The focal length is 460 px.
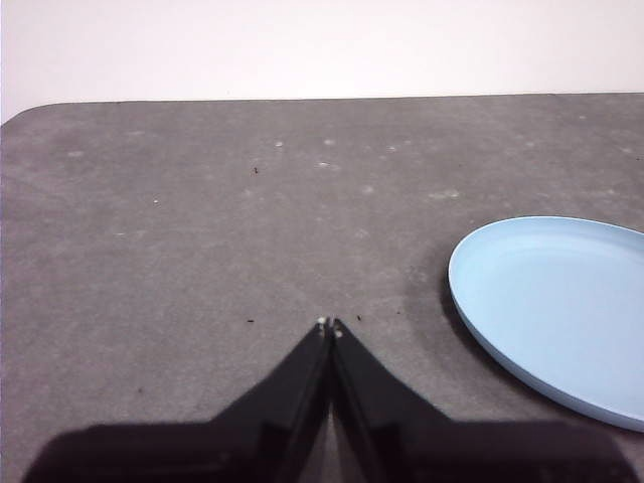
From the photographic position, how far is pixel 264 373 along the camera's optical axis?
267 millimetres

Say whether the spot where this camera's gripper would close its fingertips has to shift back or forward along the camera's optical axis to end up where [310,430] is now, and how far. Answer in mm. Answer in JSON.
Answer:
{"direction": "back", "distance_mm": 40}

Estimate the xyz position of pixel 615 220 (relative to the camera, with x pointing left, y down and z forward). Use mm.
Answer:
(-270, -20, 434)

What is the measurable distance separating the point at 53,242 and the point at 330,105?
465mm

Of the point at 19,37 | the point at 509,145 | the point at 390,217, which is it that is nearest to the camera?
the point at 390,217

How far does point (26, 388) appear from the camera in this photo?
10.01 inches

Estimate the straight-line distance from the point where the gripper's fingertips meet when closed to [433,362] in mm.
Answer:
165

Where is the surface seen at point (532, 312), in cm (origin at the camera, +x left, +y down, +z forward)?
(-13.9, 4.8, 31.4)

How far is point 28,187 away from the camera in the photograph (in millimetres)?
458

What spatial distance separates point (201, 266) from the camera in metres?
0.354

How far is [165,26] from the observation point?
0.663 m

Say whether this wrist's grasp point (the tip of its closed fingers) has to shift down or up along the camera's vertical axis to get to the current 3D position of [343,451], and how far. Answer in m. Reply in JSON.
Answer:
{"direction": "down", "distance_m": 0.020}

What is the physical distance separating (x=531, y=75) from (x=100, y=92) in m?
0.694

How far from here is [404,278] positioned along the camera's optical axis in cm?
34.9

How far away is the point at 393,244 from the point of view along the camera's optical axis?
38.9 centimetres

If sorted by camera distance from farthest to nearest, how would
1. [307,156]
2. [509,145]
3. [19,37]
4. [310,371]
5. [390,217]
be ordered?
[19,37]
[509,145]
[307,156]
[390,217]
[310,371]

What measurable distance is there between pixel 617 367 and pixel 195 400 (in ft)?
0.807

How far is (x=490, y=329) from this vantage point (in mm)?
299

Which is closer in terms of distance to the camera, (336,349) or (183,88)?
(336,349)

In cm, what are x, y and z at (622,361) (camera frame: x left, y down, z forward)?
(-17.7, 7.2, 27.8)

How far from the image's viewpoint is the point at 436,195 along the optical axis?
1.532 ft

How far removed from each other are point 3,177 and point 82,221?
149mm

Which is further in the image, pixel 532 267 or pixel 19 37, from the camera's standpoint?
pixel 19 37

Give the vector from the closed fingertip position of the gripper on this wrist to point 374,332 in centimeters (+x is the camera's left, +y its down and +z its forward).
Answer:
(-3.0, 3.2, 16.5)

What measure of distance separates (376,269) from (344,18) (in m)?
0.485

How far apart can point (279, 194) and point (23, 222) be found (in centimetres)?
22.6

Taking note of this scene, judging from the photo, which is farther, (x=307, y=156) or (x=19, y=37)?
(x=19, y=37)
